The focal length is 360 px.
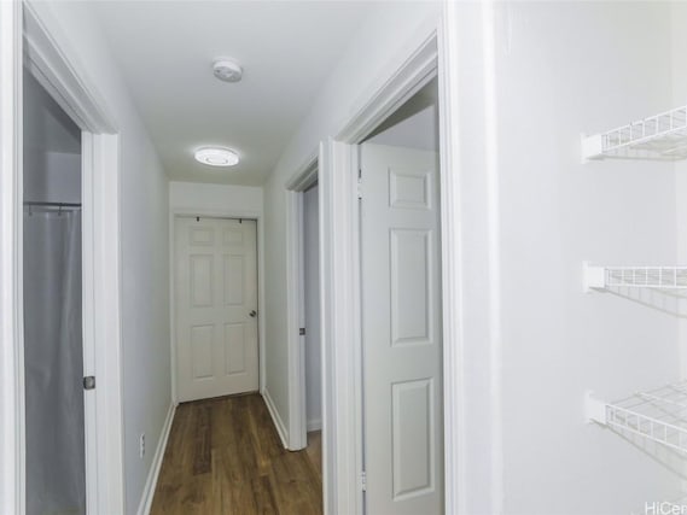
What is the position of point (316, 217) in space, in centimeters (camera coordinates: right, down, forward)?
(-23, -35, 316)

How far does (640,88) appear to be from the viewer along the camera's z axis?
0.91 meters

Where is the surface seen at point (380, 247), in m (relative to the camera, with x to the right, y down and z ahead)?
(0.19, -0.05, 1.80)

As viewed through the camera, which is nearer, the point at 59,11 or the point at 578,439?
the point at 578,439

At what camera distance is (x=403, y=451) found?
6.05 ft

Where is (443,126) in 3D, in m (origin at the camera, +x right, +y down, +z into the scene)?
(0.24, -0.31, 0.84)

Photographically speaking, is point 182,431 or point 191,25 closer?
point 191,25

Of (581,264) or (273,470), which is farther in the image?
(273,470)

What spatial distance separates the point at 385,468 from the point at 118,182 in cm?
185

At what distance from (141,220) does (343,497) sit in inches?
75.2

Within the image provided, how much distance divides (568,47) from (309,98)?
1.41 m

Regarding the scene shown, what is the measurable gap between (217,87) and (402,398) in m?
1.85

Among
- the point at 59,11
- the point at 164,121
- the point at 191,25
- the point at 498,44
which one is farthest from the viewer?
the point at 164,121

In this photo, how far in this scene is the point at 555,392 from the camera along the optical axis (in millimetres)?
800

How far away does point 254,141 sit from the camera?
8.71 feet

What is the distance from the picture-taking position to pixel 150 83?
184cm

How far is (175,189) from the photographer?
3.74m

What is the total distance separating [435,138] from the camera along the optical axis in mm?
1954

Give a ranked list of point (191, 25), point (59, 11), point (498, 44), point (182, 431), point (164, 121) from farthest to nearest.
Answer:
point (182, 431)
point (164, 121)
point (191, 25)
point (59, 11)
point (498, 44)

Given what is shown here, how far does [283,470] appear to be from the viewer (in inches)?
97.3

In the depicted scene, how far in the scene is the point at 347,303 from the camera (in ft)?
5.58

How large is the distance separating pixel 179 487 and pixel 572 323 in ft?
8.32

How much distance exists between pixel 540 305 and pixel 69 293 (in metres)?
1.67
